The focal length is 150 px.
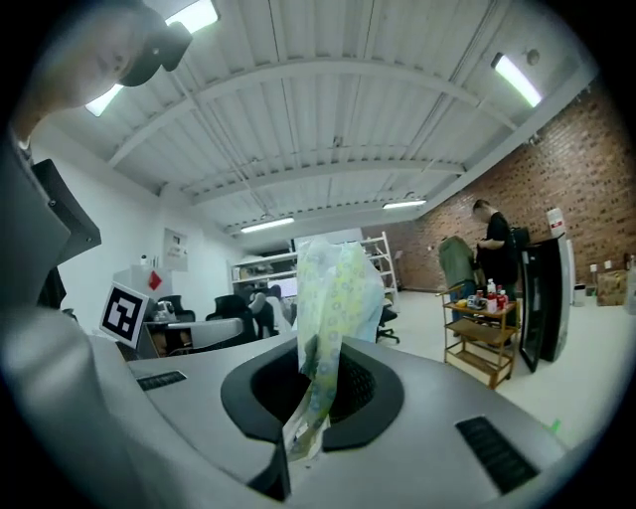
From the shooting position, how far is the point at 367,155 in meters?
2.72

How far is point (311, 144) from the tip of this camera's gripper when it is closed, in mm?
3030

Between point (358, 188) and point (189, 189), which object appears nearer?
point (189, 189)

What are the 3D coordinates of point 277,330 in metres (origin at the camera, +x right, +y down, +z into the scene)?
(-0.581, 1.161, 2.219)

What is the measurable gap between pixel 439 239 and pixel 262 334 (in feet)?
20.86

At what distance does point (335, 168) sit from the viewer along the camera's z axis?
287.1cm

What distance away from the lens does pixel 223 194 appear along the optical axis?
2845 millimetres

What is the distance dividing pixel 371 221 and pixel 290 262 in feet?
13.28

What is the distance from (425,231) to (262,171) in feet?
20.66

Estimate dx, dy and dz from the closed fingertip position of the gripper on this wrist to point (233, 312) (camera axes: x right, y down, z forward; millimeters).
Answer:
(-998, 626, 1558)

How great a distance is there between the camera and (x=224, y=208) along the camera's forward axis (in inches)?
143.32

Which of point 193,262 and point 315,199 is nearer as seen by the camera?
point 193,262

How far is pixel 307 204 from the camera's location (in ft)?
14.69

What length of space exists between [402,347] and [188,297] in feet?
13.93

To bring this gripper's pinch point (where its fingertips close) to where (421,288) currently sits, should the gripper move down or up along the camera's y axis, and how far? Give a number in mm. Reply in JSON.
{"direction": "down", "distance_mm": 1366}

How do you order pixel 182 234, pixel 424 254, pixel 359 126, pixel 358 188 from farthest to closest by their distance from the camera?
pixel 424 254 → pixel 358 188 → pixel 182 234 → pixel 359 126

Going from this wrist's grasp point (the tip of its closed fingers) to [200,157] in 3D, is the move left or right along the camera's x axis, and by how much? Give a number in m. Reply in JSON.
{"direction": "left", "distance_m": 1.980}

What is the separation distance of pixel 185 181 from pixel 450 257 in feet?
17.14

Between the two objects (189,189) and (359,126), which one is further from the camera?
(189,189)

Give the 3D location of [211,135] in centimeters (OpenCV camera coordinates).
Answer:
(-154.3, -183.4, 159.8)

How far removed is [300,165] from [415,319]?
184.51 inches

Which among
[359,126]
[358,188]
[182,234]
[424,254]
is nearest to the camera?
[359,126]

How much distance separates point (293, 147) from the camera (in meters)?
2.32

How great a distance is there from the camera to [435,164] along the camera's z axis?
2.88 m

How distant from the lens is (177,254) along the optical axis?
7.485 ft

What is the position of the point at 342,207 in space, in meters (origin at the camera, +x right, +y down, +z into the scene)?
(0.970, -1.746, 4.952)

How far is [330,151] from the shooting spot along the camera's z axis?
2.54m
